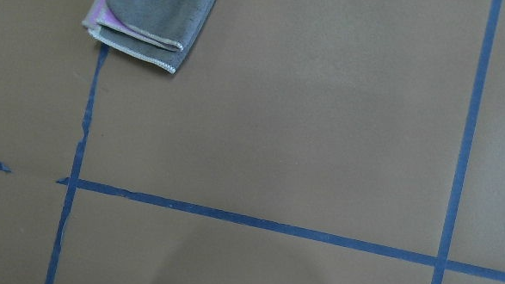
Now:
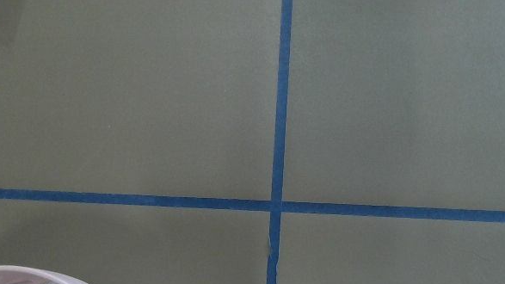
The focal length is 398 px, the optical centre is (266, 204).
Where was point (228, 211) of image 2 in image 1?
[396, 259]
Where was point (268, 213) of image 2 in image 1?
[433, 267]
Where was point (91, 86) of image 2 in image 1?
[284, 123]
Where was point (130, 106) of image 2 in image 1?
[318, 148]
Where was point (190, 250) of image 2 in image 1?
out of view
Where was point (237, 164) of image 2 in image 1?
[411, 219]
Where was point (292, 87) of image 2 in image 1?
[472, 157]
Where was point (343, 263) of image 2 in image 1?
out of view
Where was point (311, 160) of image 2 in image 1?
[479, 227]
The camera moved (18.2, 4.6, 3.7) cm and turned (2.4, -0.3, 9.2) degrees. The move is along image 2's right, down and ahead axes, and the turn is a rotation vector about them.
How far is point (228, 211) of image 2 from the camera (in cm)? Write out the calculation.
Same point in image 1: (396, 259)
Lens distortion: small
Without the rotation = (396, 259) rotated by (-2.4, 0.3, -9.2) degrees = (408, 254)
Shift in x = 408 - 228 = 180 px
Pixels from centre = 408 - 266 = 142 px
Depth = (focal length * move right - pixels from centre * move ahead) / shift = (398 * 18.2 - 142 * 3.7) / 180 = (7243.6 - 525.4) / 180 = 6718.2 / 180 = 37.3 cm
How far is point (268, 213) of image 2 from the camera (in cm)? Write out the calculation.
Same point in image 1: (433, 267)
Lens distortion: small
Without the rotation = (433, 267) rotated by (-2.4, 0.3, -9.2) degrees = (446, 256)
Shift in x = 446 - 268 = 178 px
Pixels from centre = 446 - 266 = 180 px
Depth = (focal length * move right - pixels from centre * move ahead) / shift = (398 * 18.2 - 180 * 3.7) / 178 = (7243.6 - 666) / 178 = 6577.6 / 178 = 37.0 cm
